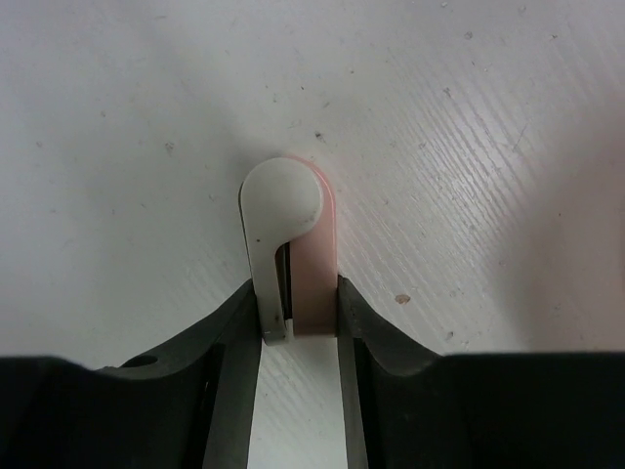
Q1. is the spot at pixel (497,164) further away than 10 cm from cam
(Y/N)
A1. Y.

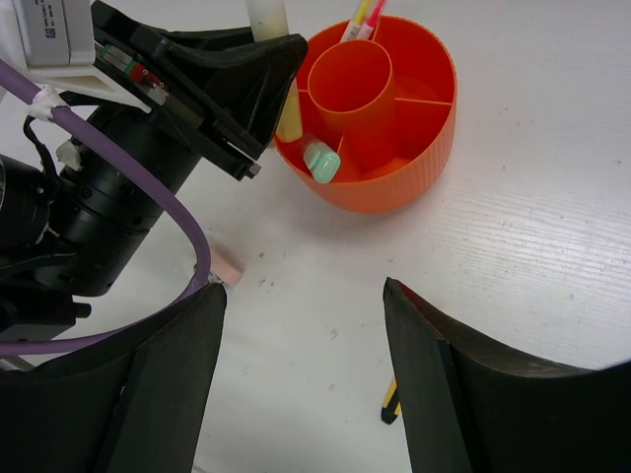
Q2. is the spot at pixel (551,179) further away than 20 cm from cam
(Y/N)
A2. Y.

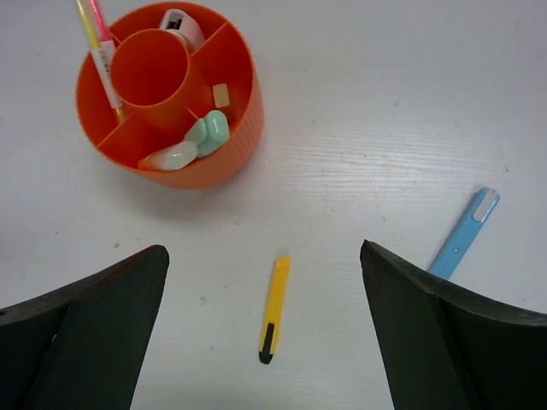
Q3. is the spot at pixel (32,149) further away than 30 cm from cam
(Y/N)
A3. Y.

